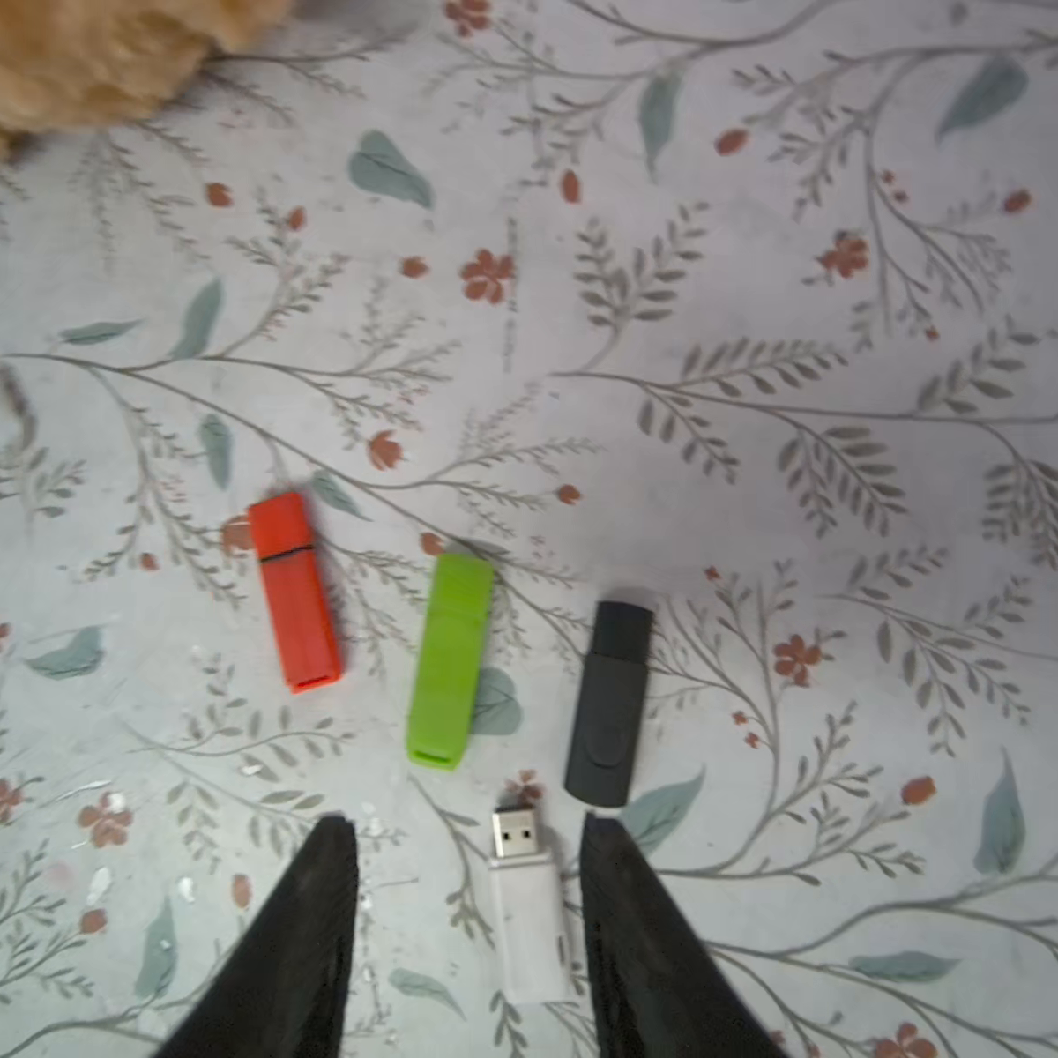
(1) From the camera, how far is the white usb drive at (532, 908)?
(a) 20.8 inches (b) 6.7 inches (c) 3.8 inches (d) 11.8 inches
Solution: (b)
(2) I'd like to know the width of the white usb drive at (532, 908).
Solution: 0.8 inches
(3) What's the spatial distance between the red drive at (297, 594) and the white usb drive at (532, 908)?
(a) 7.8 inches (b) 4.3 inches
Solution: (b)
